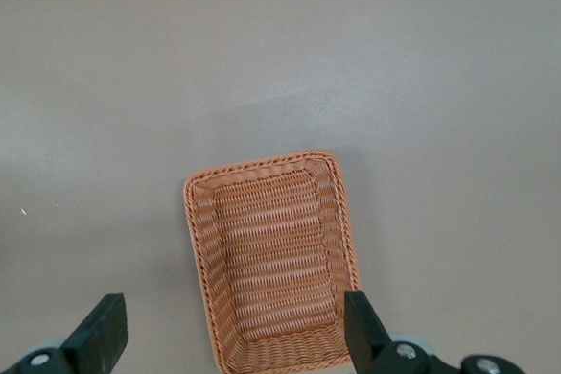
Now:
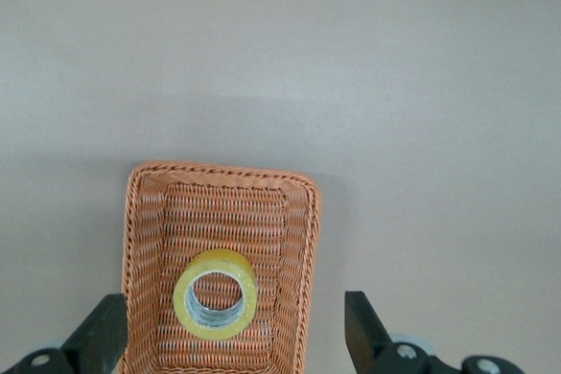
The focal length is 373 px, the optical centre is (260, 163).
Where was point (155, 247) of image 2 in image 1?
[217, 243]
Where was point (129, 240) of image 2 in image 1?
[196, 239]
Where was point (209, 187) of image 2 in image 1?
[247, 183]
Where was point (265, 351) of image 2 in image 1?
[330, 308]
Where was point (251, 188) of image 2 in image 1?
[281, 174]
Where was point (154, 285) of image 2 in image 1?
[224, 274]
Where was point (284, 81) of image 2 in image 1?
[284, 82]
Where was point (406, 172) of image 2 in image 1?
[406, 127]
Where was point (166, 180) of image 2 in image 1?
[212, 186]
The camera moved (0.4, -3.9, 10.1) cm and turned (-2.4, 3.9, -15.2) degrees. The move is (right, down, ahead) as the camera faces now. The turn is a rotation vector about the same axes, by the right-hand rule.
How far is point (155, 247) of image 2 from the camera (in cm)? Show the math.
Match in image 1: (217, 243)
Lens distortion: small
Corrected for the turn = (217, 243) rotated by (2.4, -3.9, 15.2) degrees = (174, 210)
Shift in y = 210 − 247 = -37 px
Pixels from centre = 210 − 163 = 47 px
Depth = (focal length × move down − pixels from centre × move ahead) ÷ shift = (373 × (-3.9) − 47 × 10.1) ÷ (-37) = (-1454.7 − 474.7) ÷ (-37) = -1929.4 ÷ (-37) = 52.1 cm
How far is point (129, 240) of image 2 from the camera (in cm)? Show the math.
Match in image 1: (196, 239)
Lens distortion: small
Corrected for the turn = (196, 239) rotated by (2.4, -3.9, 15.2) degrees = (154, 201)
Shift in y = 201 − 240 = -39 px
Pixels from centre = 201 − 163 = 38 px
Depth = (focal length × move down − pixels from centre × move ahead) ÷ shift = (373 × (-3.9) − 38 × 10.1) ÷ (-39) = (-1454.7 − 383.8) ÷ (-39) = -1838.5 ÷ (-39) = 47.1 cm
